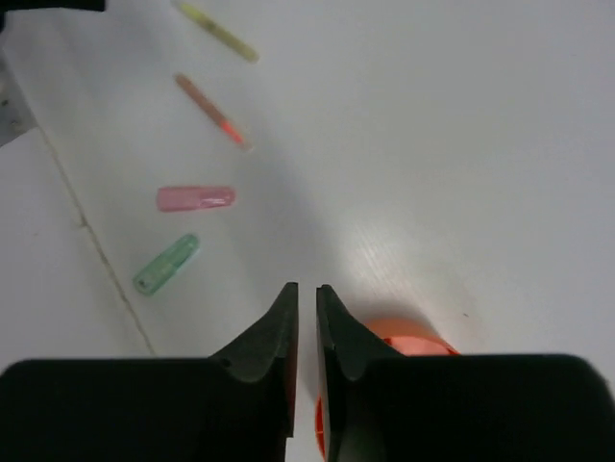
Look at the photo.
1. depth of the spot at (310, 96)
[metres]
I'd estimate 0.418 m.
2. Please report the distance between the lens and the spot at (35, 273). [metres]
Looks like 0.431 m.
3. How far does the spot at (230, 181) lie from the point of view of this shot? [metres]
Estimated at 0.421 m.
4. Guess how far the spot at (531, 296) is from the lens. [metres]
Estimated at 0.404 m.
5. Is the spot at (230, 99) at less than 0.76 m from the camera? (yes/no)
yes
